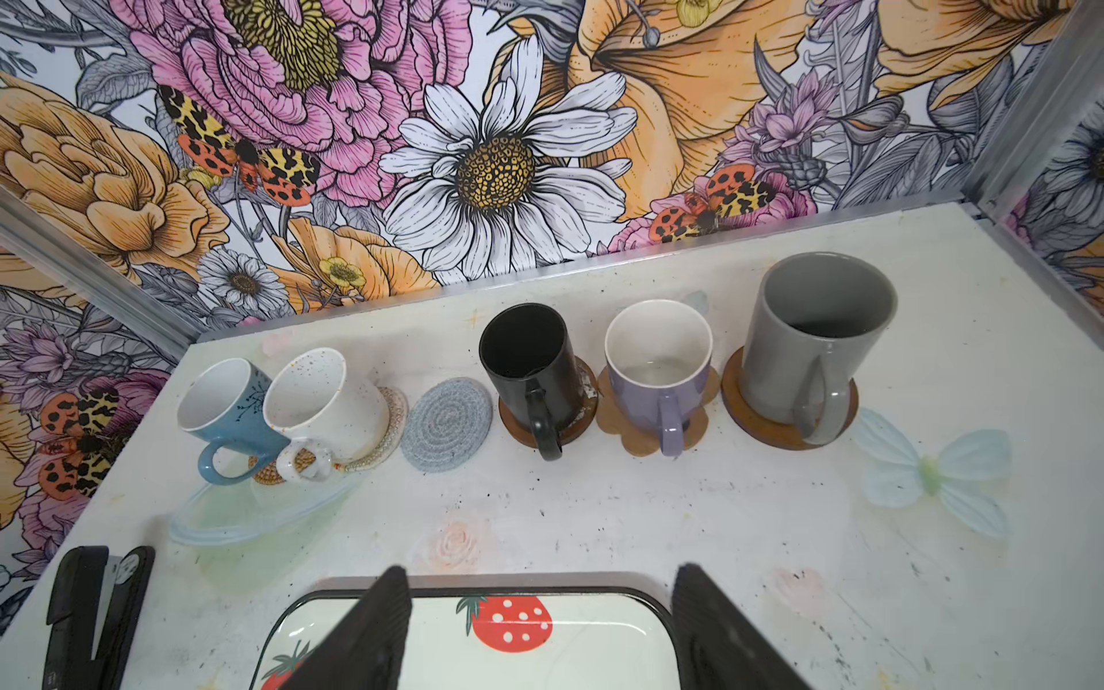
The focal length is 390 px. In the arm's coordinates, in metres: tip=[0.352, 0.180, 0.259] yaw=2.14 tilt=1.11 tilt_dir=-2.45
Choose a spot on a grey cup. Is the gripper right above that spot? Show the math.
Grey cup: pixel (825, 303)
Going straight down, the gripper lands at: (618, 637)
Error right in the picture: about 0.197 m
Error up in the picture: about 0.202 m
Picture right, in the arm's axes = (cos(yaw), sin(yaw)) = (cos(2.14), sin(2.14)) = (-0.539, 0.842)
Picture up, in the arm's axes = (-sin(yaw), cos(yaw)) = (-0.842, -0.539)
Move = error right * picture right + error up * picture up = 0.197 * (-0.539, 0.842) + 0.202 * (-0.842, -0.539) = (-0.276, 0.057) m
New position = tip + move = (0.352, 0.180) + (-0.276, 0.057) = (0.076, 0.237) m
Length of the move = sqrt((-0.276)^2 + 0.057^2) = 0.282 m
Lined up (within 0.02 m)? 0.282 >= 0.02, so no
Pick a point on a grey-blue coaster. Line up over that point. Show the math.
Grey-blue coaster: pixel (450, 418)
Going straight down, the gripper lands at: (618, 637)
Error right in the picture: about -0.164 m
Error up in the picture: about 0.198 m
Picture right, in the arm's axes = (cos(yaw), sin(yaw)) = (cos(2.14), sin(2.14)) = (-0.539, 0.842)
Picture up, in the arm's axes = (-sin(yaw), cos(yaw)) = (-0.842, -0.539)
Move = error right * picture right + error up * picture up = -0.164 * (-0.539, 0.842) + 0.198 * (-0.842, -0.539) = (-0.078, -0.245) m
New position = tip + move = (0.352, 0.180) + (-0.078, -0.245) = (0.274, -0.065) m
Length of the move = sqrt((-0.078)^2 + (-0.245)^2) = 0.257 m
Lined up to begin with (within 0.02 m)? 0.257 >= 0.02, so no
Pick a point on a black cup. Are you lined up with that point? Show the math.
Black cup: pixel (526, 357)
Going straight down, the gripper lands at: (618, 637)
Error right in the picture: about -0.061 m
Error up in the picture: about 0.221 m
Picture right, in the arm's axes = (cos(yaw), sin(yaw)) = (cos(2.14), sin(2.14)) = (-0.539, 0.842)
Picture up, in the arm's axes = (-sin(yaw), cos(yaw)) = (-0.842, -0.539)
Move = error right * picture right + error up * picture up = -0.061 * (-0.539, 0.842) + 0.221 * (-0.842, -0.539) = (-0.153, -0.170) m
New position = tip + move = (0.352, 0.180) + (-0.153, -0.170) = (0.199, 0.010) m
Length of the move = sqrt((-0.153)^2 + (-0.170)^2) = 0.229 m
Lined up (within 0.02 m)? 0.229 >= 0.02, so no
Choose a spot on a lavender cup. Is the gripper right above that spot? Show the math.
Lavender cup: pixel (657, 336)
Going straight down, the gripper lands at: (618, 637)
Error right in the picture: about 0.069 m
Error up in the picture: about 0.222 m
Picture right, in the arm's axes = (cos(yaw), sin(yaw)) = (cos(2.14), sin(2.14)) = (-0.539, 0.842)
Picture up, in the arm's axes = (-sin(yaw), cos(yaw)) = (-0.842, -0.539)
Move = error right * picture right + error up * picture up = 0.069 * (-0.539, 0.842) + 0.222 * (-0.842, -0.539) = (-0.224, -0.062) m
New position = tip + move = (0.352, 0.180) + (-0.224, -0.062) = (0.128, 0.118) m
Length of the move = sqrt((-0.224)^2 + (-0.062)^2) = 0.232 m
Lined up (within 0.02 m)? 0.232 >= 0.02, so no
